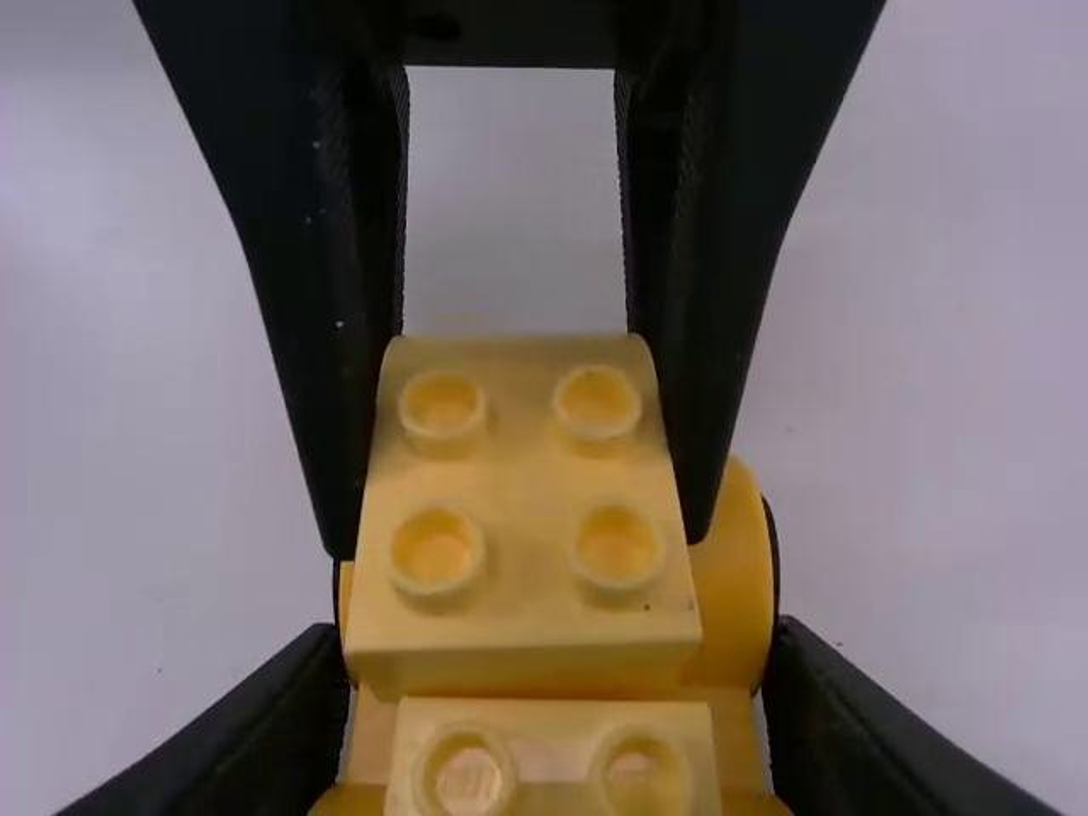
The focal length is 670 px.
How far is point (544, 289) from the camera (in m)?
0.153
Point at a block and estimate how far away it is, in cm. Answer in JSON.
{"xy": [522, 568], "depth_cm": 6.4}
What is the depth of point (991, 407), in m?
0.133
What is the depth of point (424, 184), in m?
0.176
